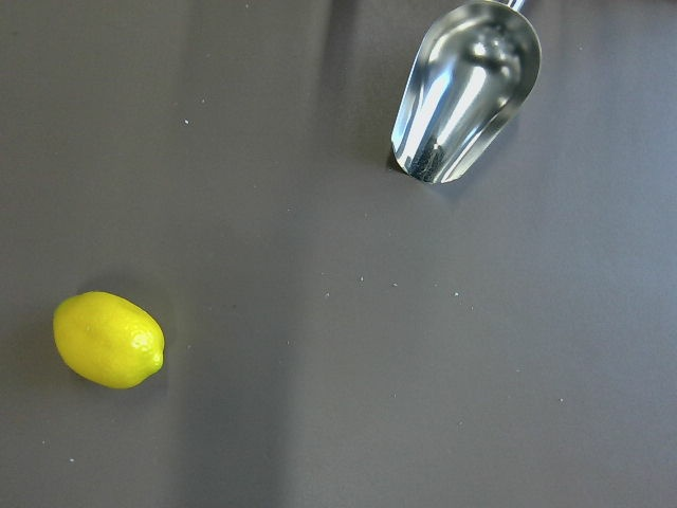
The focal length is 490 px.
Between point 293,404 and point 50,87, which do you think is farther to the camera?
point 50,87

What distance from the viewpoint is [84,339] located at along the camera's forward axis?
13.89 inches

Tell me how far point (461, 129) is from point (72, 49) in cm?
34.5

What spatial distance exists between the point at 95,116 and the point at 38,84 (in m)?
0.061

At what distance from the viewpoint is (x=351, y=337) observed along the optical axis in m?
0.401

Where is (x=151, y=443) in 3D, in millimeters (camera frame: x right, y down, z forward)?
(-153, 157, 399)

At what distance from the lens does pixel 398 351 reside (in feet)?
1.308

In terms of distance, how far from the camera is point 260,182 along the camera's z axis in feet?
1.356

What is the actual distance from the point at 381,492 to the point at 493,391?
121mm

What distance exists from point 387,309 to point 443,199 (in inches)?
4.06

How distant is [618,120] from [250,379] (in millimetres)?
376

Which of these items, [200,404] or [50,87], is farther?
[50,87]

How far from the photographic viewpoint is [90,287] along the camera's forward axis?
16.16 inches

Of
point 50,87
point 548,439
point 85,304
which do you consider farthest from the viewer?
point 50,87

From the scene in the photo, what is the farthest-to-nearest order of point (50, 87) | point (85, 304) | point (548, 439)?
point (50, 87), point (548, 439), point (85, 304)

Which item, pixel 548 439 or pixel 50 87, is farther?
pixel 50 87

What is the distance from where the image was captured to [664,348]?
0.394 metres

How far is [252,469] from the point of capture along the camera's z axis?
15.55 inches

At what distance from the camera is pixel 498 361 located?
1.300 feet

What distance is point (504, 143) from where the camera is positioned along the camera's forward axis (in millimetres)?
411

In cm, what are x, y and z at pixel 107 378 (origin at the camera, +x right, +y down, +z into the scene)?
(-16.9, 9.2, 35.7)

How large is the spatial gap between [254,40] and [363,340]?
0.273 m

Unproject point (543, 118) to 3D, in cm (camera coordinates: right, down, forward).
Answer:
(17.2, -11.3, 41.1)
